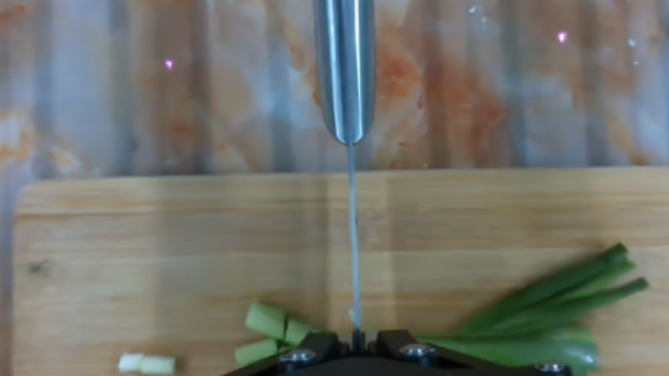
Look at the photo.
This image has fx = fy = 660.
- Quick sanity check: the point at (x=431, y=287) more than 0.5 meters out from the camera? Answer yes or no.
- no
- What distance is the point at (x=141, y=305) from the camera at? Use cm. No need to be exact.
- about 32 centimeters
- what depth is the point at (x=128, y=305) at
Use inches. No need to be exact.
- about 13 inches
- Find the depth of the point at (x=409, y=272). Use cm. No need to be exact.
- about 32 centimeters
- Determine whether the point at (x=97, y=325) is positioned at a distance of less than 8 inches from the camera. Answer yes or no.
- no
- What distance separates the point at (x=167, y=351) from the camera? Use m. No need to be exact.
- about 0.32 meters
